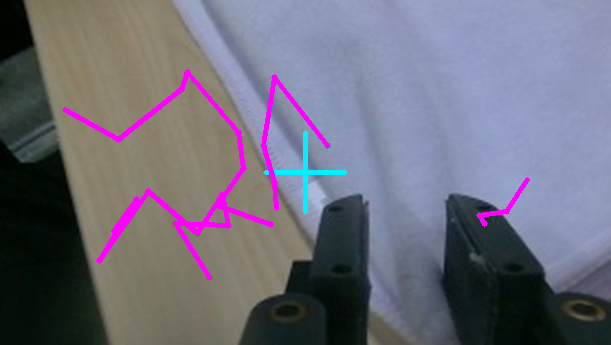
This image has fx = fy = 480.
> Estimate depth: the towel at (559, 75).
0.164 m
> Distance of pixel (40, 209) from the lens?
0.351 m
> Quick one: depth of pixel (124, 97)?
0.264 m
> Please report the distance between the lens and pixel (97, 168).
0.236 m
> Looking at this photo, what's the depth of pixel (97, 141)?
0.247 m
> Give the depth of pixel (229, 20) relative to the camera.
0.267 m
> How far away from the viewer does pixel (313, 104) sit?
0.202 m
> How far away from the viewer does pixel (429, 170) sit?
0.161 m
